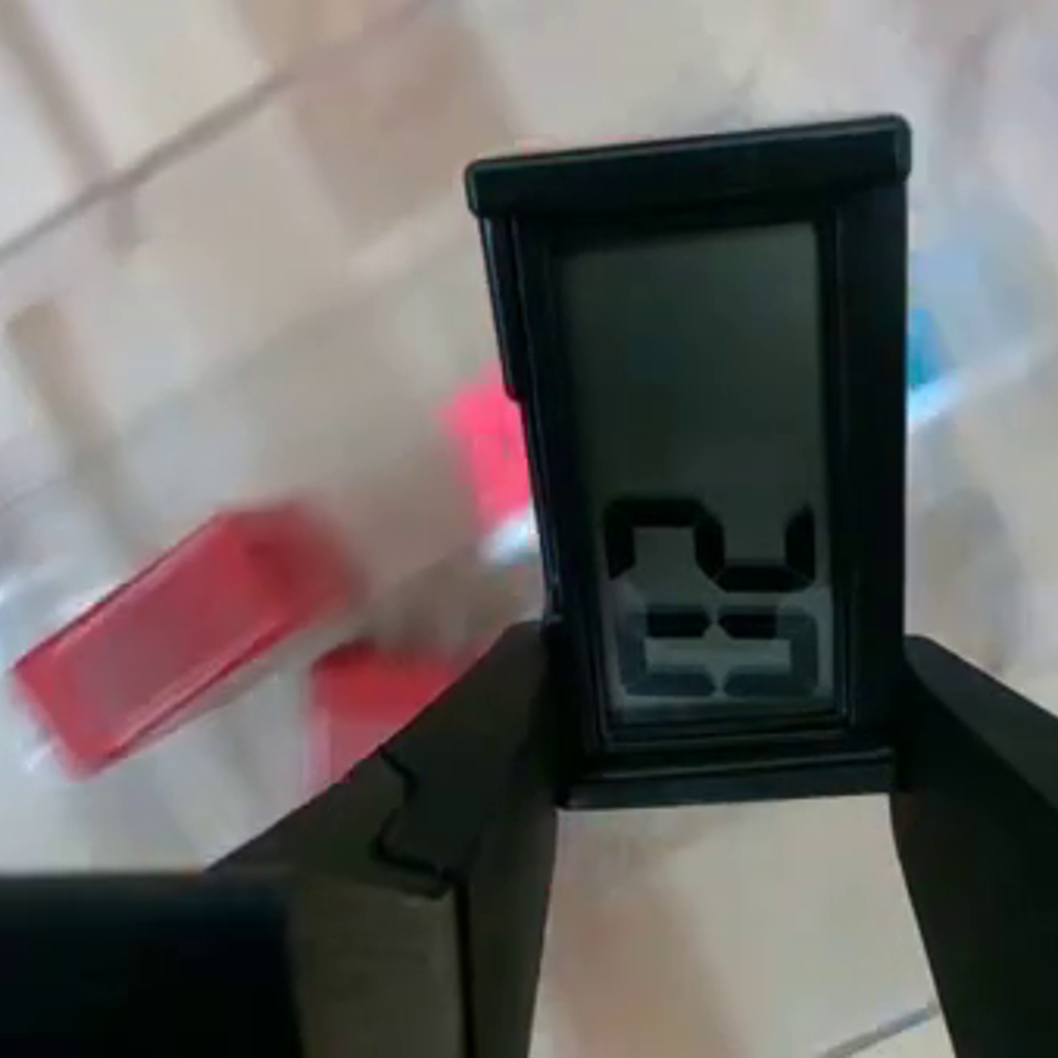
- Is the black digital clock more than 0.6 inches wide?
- Yes.
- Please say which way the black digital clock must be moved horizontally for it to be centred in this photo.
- Left.
